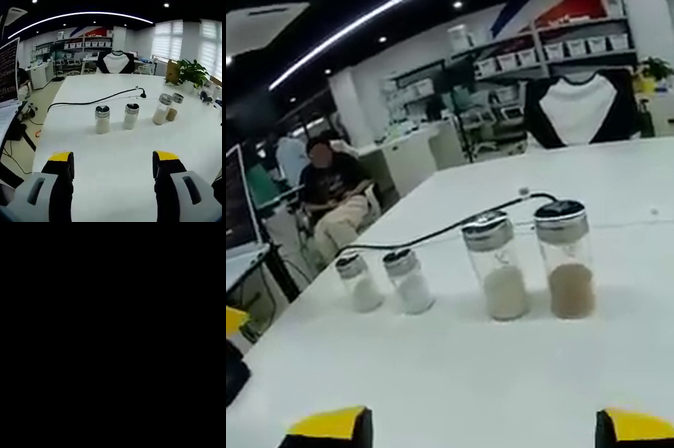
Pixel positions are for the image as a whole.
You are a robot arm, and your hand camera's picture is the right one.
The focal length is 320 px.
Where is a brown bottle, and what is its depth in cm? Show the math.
Position in the image: (568, 260)
Edge pixels: (543, 261), (589, 257)
Apparent size = sqrt((589 - 543)^2 + (261 - 257)^2) = 46 px
Actual size ≈ 4.8 cm
Distance from the camera = focal length * actual size / apparent size = 320 * 4.8 / 46 = 33.4 cm
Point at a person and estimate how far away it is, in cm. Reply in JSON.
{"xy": [323, 187], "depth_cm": 209.5}
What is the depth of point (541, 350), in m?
0.327
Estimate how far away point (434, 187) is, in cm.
101.8
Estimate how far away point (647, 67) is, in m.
2.311
